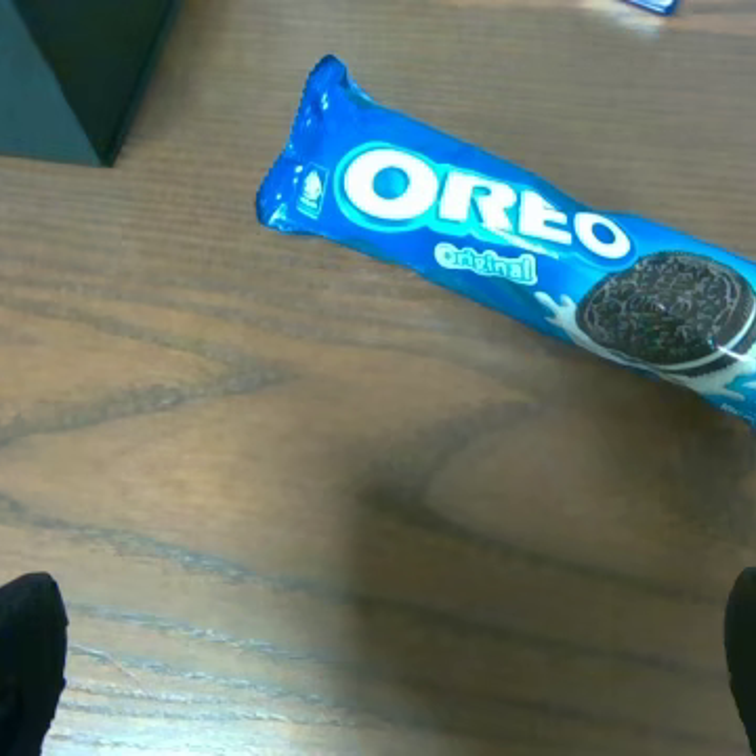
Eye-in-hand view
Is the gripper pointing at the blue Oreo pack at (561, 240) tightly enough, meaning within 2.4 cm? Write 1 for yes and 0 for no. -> 0
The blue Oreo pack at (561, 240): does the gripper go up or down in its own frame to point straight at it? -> up
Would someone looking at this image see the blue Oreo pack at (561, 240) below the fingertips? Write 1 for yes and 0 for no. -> 0
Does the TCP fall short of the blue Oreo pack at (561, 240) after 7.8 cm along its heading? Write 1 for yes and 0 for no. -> 1
